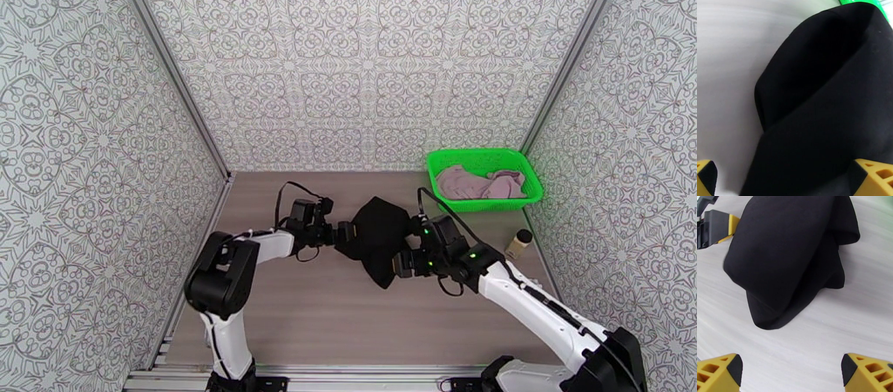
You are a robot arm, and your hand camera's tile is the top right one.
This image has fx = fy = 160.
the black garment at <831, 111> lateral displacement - right: 3.1cm
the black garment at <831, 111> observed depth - 9.3cm
